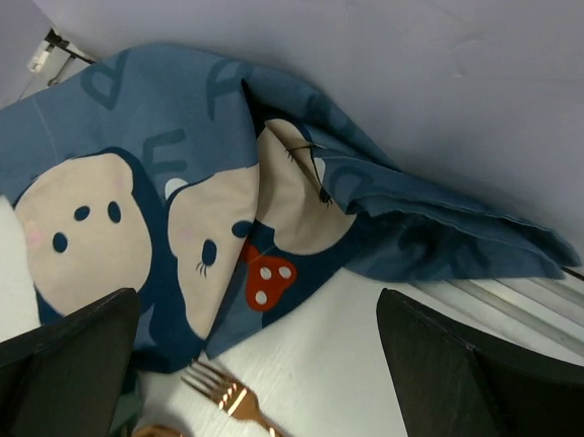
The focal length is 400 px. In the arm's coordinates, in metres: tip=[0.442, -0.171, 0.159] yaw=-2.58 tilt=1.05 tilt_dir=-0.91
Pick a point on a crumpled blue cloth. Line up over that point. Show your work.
Crumpled blue cloth: pixel (188, 203)
Spot straight below the gripper: (293, 307)
Offset right in the image ≈ -0.069 m
Offset up in the image ≈ 0.073 m
Image right, in the arm's axes = (cos(yaw), sin(yaw)) = (cos(-2.58), sin(-2.58)) = (-0.846, -0.533)
Image up, in the arm's axes = (-sin(yaw), cos(yaw)) = (0.533, -0.846)
Move = offset right × image right + offset up × image up = -0.069 × (-0.846, -0.533) + 0.073 × (0.533, -0.846) = (0.097, -0.025) m
Goal = tip + move = (0.442, -0.171) + (0.097, -0.025) = (0.539, -0.196) m
Length of the move = √(0.097² + (-0.025)²) = 0.100 m
Lined up to begin with (within 0.02 m)? 0.100 ≥ 0.02, so no
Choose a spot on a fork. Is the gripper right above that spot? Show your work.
Fork: pixel (239, 398)
Spot straight below the gripper: (293, 307)
Offset right in the image ≈ -0.040 m
Offset up in the image ≈ -0.066 m
Image right, in the arm's axes = (cos(yaw), sin(yaw)) = (cos(-2.58), sin(-2.58)) = (-0.846, -0.533)
Image up, in the arm's axes = (-sin(yaw), cos(yaw)) = (0.533, -0.846)
Move = offset right × image right + offset up × image up = -0.040 × (-0.846, -0.533) + (-0.066) × (0.533, -0.846) = (-0.001, 0.077) m
Goal = tip + move = (0.442, -0.171) + (-0.001, 0.077) = (0.441, -0.094) m
Length of the move = √((-0.001)² + 0.077²) = 0.077 m
Lined up (within 0.02 m)? 0.077 ≥ 0.02, so no
